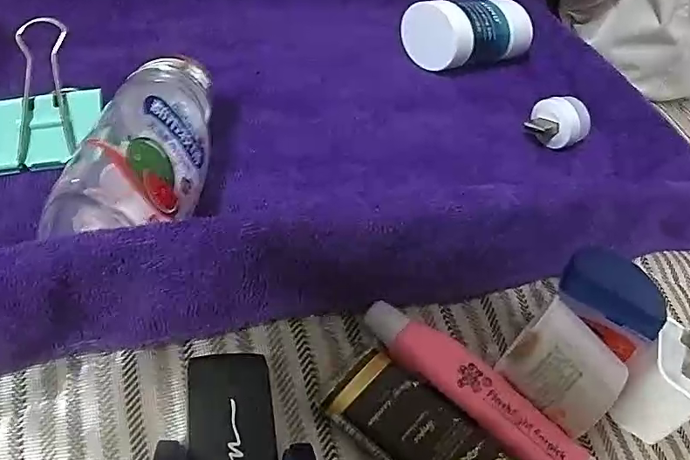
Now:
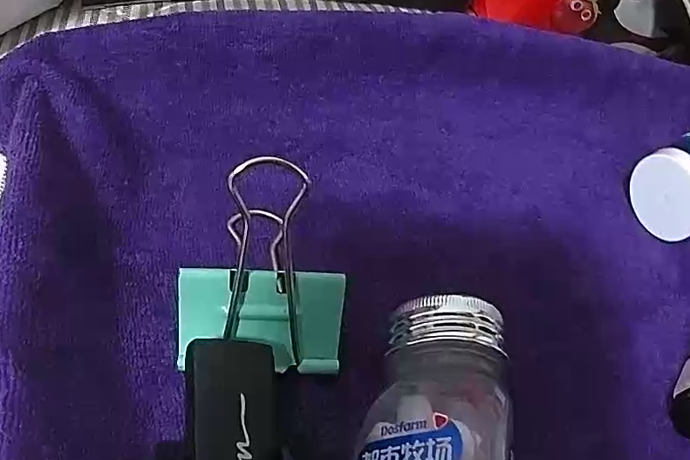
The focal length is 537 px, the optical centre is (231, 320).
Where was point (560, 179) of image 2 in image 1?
[333, 42]
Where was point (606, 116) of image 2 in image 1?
[395, 8]
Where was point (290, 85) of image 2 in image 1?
[113, 5]
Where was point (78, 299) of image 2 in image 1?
out of view
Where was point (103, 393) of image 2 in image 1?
out of view
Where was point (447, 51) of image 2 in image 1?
out of view
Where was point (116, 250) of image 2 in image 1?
out of view
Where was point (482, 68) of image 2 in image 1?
out of view
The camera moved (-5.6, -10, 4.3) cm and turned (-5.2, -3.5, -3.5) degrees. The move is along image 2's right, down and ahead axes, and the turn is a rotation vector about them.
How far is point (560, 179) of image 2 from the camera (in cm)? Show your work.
Match in image 1: (333, 42)
Lens distortion: too large to triangulate
Estimated depth ≈ 17.9 cm
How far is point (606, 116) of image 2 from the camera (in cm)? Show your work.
Match in image 1: (395, 8)
Lens distortion: too large to triangulate
Estimated depth ≈ 19.6 cm
